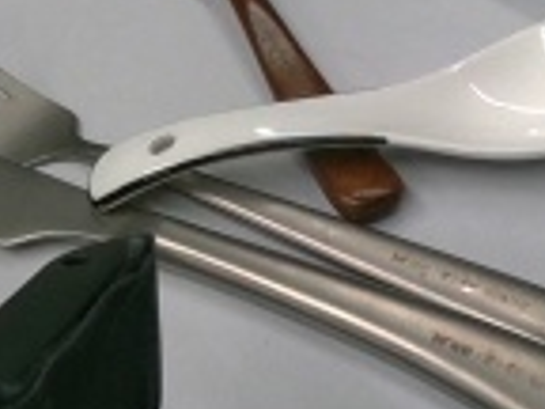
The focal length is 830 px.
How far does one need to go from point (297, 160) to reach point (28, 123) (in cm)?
7.4

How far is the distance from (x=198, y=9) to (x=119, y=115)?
0.150ft

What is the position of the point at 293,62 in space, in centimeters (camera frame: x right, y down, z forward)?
(0.6, -3.6, 20.9)

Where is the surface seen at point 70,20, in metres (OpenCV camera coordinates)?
(-0.059, -0.055, 0.255)

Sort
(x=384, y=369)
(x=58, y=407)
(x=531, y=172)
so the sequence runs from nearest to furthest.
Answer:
(x=58, y=407) < (x=384, y=369) < (x=531, y=172)

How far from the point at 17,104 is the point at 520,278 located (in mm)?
142

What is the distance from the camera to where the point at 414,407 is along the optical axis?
14.6cm

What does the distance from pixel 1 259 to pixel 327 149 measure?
0.077 metres

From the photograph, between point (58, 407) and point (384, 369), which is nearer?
point (58, 407)

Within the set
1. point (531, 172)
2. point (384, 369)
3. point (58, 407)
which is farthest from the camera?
point (531, 172)

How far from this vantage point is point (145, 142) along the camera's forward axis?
0.613 ft

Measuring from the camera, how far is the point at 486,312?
154 millimetres

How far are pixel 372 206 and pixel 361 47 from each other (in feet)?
0.199

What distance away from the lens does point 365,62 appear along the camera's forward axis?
214 millimetres

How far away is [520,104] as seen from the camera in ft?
0.582

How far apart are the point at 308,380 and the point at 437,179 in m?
0.056

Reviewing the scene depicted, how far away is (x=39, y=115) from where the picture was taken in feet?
0.732

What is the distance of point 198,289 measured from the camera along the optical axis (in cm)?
17.5

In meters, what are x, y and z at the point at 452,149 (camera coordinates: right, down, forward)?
(0.038, -0.012, 0.172)

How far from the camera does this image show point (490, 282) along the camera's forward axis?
0.157 meters

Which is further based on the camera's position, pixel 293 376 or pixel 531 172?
pixel 531 172

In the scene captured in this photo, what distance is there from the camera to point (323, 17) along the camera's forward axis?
231 mm
